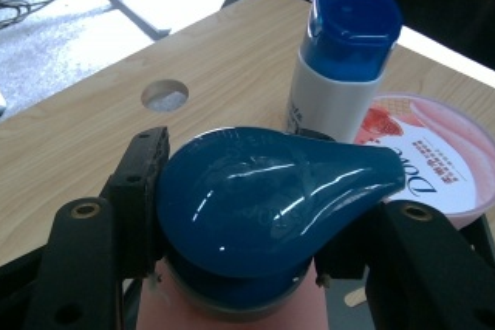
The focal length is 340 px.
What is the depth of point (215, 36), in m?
0.413
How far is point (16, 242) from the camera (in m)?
0.259
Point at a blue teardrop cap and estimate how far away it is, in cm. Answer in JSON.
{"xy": [262, 189], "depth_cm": 7.3}
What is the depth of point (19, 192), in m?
0.288
